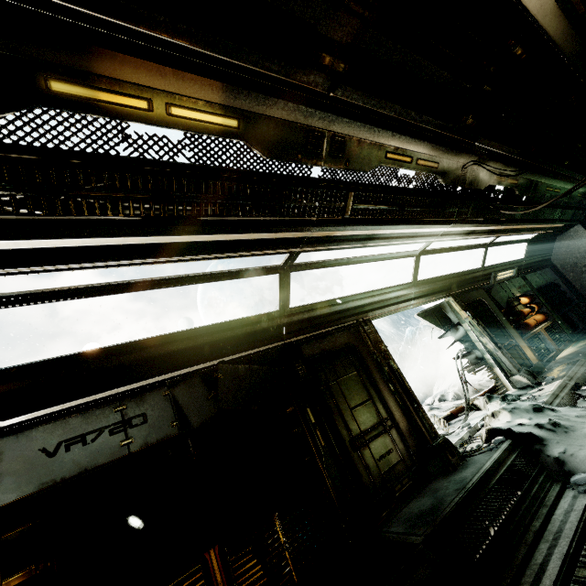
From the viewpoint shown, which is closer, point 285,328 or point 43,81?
point 43,81

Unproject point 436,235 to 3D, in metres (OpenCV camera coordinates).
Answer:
(2.93, -1.17, 5.99)

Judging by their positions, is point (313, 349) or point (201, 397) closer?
point (201, 397)

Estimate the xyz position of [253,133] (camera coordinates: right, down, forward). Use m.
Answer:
(-0.39, -1.55, 2.84)

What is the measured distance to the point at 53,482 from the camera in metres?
2.79

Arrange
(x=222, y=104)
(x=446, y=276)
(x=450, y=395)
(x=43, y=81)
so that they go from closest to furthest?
(x=43, y=81) < (x=222, y=104) < (x=446, y=276) < (x=450, y=395)

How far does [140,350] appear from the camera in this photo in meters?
3.43

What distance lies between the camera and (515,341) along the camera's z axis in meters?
8.01

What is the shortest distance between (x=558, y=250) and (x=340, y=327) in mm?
13059

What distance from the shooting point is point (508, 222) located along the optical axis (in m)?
7.47

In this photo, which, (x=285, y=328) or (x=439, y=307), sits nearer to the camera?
(x=285, y=328)

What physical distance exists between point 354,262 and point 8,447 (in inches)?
197

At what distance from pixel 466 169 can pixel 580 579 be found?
18.2ft

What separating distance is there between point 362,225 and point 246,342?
7.86ft

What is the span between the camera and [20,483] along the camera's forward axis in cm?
270

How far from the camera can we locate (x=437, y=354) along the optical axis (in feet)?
68.9

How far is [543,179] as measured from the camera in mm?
7668

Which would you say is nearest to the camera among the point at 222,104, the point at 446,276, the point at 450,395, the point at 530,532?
the point at 222,104

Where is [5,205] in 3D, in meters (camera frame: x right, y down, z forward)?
(-2.01, -0.61, 2.05)

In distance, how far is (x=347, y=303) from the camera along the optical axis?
5434 millimetres

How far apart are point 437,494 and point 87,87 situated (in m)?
5.70

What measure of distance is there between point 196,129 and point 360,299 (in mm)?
4062

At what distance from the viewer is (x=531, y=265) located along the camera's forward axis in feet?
37.6
